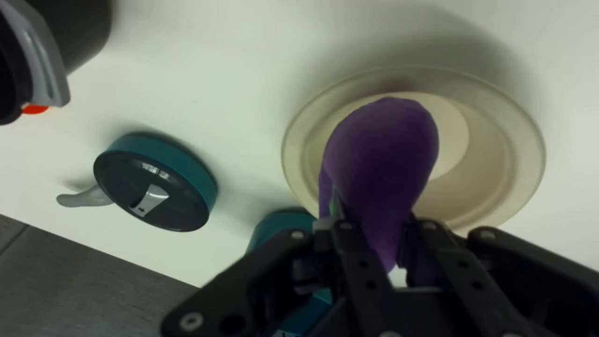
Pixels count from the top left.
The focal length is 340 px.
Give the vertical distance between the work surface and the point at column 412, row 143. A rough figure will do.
About 8cm
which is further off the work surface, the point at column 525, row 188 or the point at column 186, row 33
The point at column 525, row 188
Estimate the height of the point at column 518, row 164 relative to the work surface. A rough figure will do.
About 4cm
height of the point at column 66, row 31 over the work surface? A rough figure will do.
About 4cm
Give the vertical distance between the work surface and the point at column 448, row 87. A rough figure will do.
About 4cm
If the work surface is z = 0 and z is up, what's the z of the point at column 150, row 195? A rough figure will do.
About 4cm
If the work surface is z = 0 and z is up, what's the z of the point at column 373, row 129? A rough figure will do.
About 8cm
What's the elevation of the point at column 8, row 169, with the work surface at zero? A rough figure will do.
About 0cm
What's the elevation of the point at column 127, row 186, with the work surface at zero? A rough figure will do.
About 3cm
